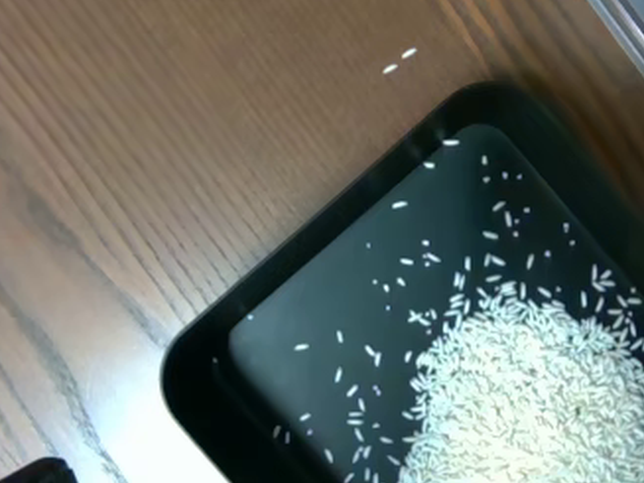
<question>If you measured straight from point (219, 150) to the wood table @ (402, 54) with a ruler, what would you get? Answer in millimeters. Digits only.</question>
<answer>92</answer>
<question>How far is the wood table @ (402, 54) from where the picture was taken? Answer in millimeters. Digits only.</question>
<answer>282</answer>
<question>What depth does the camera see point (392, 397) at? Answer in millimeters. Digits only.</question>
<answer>285</answer>
